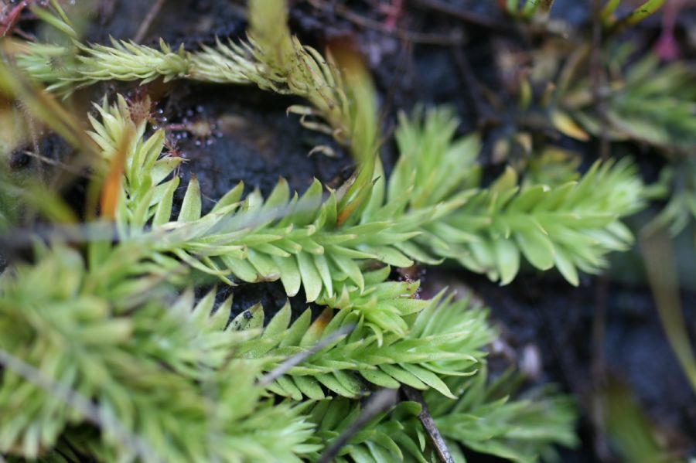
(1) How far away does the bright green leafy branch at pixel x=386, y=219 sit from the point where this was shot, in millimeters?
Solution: Close to 99 millimeters.
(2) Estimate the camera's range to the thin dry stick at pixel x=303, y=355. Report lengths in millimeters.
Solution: Around 85 millimeters.
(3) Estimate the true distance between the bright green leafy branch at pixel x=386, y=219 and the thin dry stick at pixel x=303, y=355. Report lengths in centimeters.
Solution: Best guess: 2 centimeters.
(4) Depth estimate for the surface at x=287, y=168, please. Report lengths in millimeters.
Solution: Roughly 104 millimeters from the viewpoint.
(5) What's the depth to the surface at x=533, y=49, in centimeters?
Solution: The surface at x=533, y=49 sits about 12 centimeters away.
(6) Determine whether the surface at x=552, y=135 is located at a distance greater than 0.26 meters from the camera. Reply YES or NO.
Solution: NO
